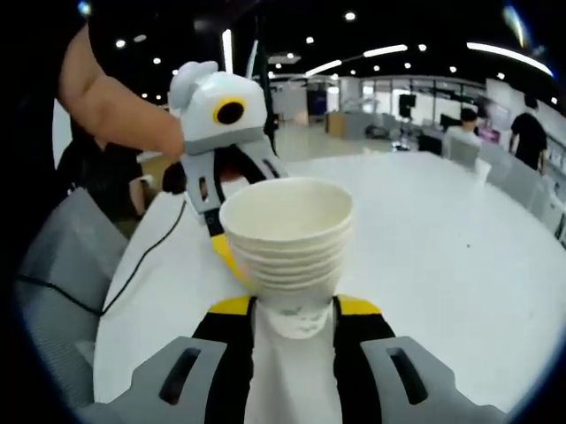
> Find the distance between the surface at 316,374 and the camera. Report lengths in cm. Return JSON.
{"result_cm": 11.6}
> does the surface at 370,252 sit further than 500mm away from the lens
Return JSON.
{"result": false}
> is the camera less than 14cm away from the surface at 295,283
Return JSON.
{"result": true}
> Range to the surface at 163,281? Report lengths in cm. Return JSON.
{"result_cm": 20.5}
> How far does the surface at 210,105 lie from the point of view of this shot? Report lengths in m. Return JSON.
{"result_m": 0.112}
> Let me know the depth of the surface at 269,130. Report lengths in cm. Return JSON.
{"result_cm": 61.4}
